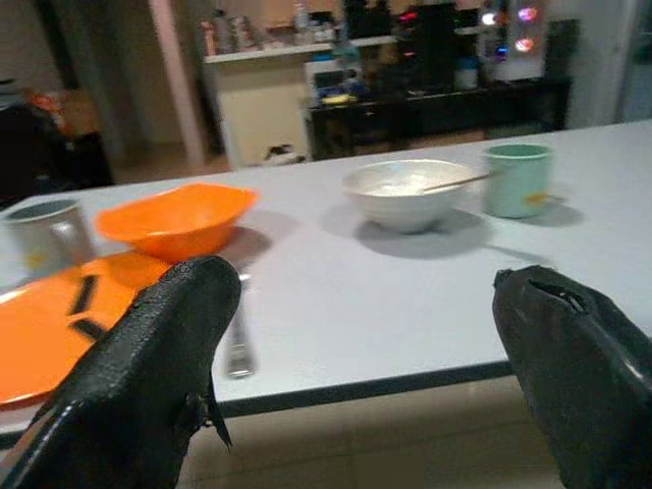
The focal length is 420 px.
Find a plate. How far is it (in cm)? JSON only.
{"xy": [83, 300], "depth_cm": 41.0}
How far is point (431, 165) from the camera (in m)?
0.552
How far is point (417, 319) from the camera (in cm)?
34.2
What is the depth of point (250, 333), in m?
0.346
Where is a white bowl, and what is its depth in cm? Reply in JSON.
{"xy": [385, 208], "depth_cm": 45.7}
